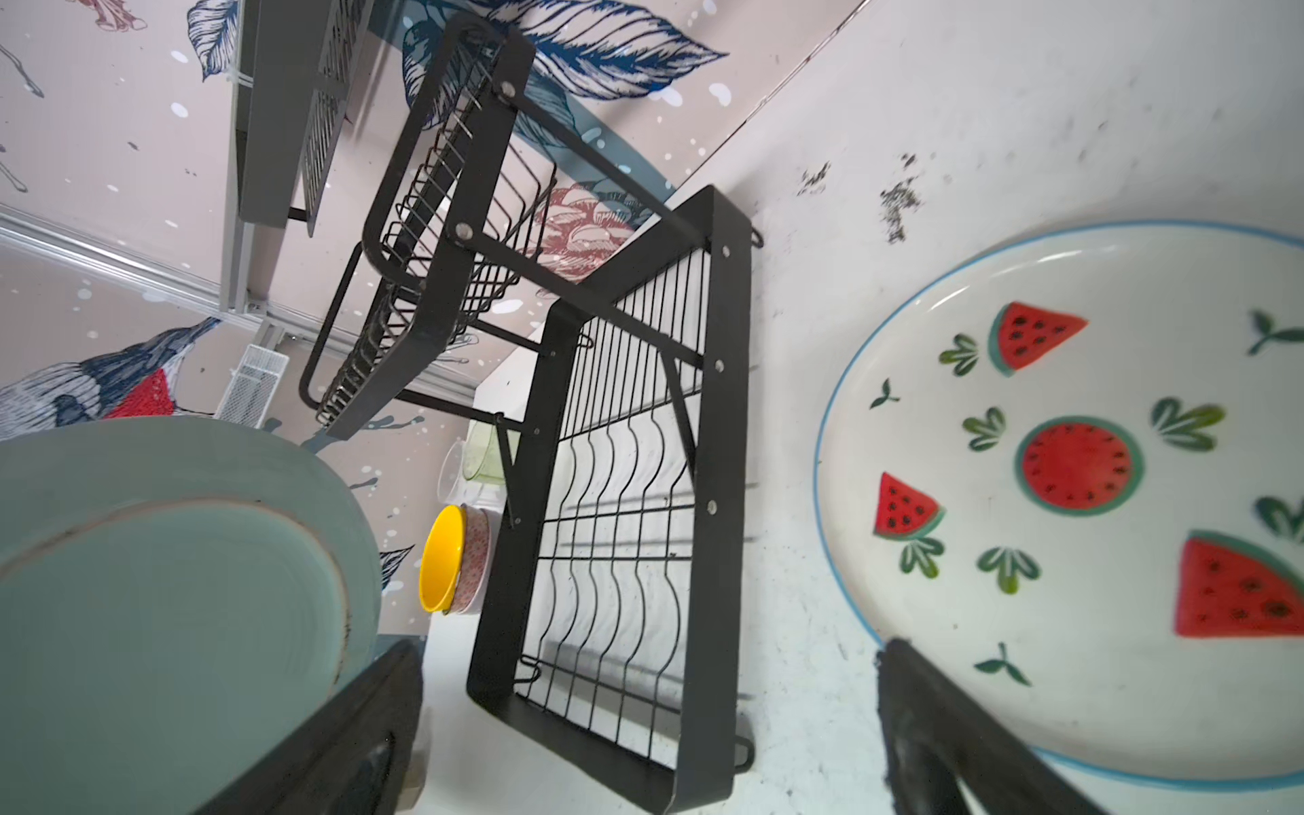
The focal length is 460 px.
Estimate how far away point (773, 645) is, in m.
0.292
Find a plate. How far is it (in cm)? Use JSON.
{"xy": [1061, 445], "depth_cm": 19.8}
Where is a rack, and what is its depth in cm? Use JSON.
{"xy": [604, 660], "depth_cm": 40.0}
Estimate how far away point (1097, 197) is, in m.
0.232
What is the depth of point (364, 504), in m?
0.822
